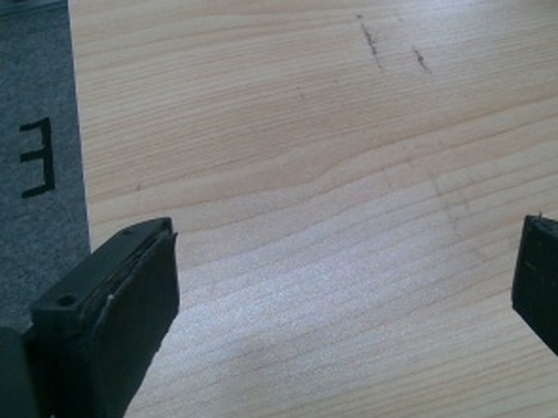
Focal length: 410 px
Query: Estimate how far from the lens the spot at 534,176 is.
A) 173 mm B) 80 mm C) 37 mm
Result: A
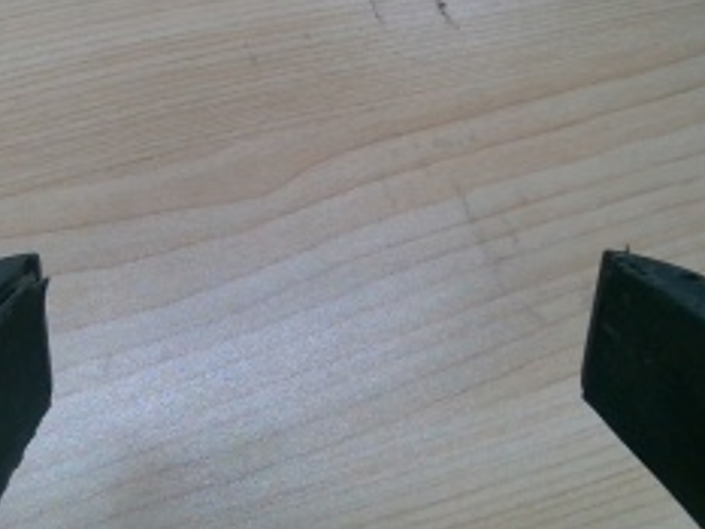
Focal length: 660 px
Query: Estimate how far from the lens the spot at 515,279 is.
A) 180 mm B) 1435 mm C) 718 mm D) 359 mm
Result: A
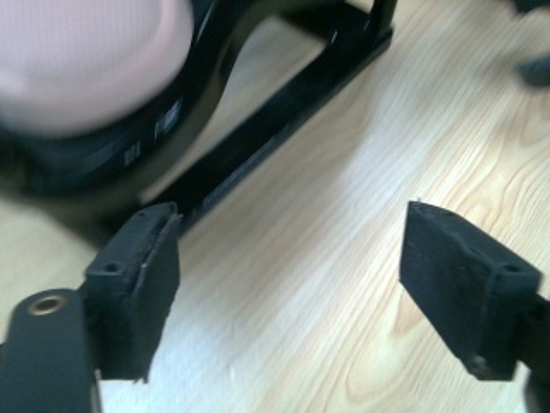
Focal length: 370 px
Query: Estimate how far from the lens the spot at 193,214 is.
A) 498 mm B) 228 mm
Result: B
